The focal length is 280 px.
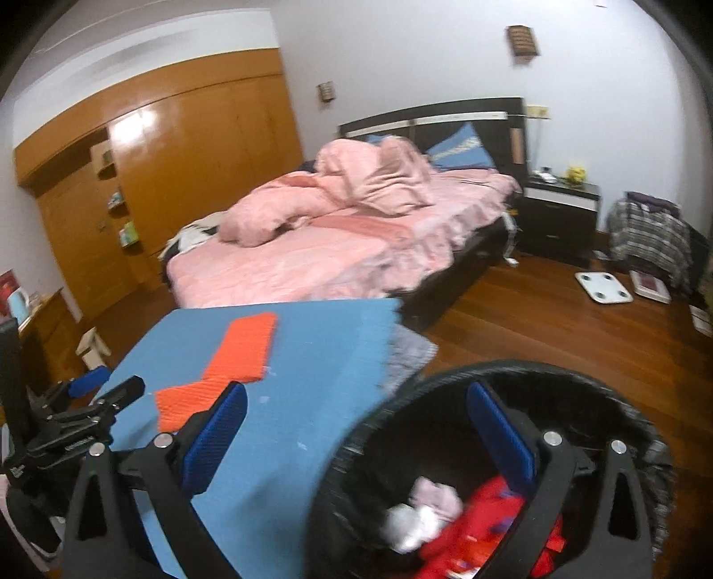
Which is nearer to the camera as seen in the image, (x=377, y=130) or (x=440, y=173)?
(x=440, y=173)

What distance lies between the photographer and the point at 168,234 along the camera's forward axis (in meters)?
2.478

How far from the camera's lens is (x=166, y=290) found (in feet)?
7.998

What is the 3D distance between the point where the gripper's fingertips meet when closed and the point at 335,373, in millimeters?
212

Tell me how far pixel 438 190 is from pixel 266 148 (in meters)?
2.665

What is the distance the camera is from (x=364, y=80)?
6.621ft

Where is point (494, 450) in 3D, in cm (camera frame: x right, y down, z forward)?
(4.8, 5.1, 7.6)

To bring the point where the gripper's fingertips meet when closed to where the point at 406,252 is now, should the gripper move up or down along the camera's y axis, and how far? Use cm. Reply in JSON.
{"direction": "up", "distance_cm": 21.2}

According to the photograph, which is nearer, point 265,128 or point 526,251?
point 526,251

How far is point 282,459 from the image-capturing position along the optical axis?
0.782 feet

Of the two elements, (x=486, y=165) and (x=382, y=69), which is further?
(x=382, y=69)

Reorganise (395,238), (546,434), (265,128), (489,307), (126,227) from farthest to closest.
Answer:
(265,128) > (126,227) > (489,307) > (395,238) > (546,434)

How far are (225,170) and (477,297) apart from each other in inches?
118.93

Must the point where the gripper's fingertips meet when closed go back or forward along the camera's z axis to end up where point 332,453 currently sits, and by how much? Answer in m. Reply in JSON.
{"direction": "forward", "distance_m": 0.086}

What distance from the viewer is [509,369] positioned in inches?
10.46

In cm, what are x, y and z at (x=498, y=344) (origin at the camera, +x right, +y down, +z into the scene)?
(55.7, 15.7, 96.6)

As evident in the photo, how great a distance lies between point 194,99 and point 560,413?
372.7 centimetres

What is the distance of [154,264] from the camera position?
8.080 feet

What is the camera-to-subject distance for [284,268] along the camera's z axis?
2.592 ft

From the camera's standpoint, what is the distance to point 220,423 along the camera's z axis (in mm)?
82

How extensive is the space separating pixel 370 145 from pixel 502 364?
135.9 centimetres

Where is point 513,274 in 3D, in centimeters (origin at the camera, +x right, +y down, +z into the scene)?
(86.4, -16.3, 133.5)

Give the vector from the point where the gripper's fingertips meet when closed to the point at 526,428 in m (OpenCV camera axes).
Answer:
(0.053, 0.003, -0.061)

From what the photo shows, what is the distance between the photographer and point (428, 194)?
3.573 ft

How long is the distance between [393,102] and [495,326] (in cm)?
214.5

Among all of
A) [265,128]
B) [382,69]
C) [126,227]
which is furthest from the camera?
[265,128]

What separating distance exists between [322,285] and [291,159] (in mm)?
3225
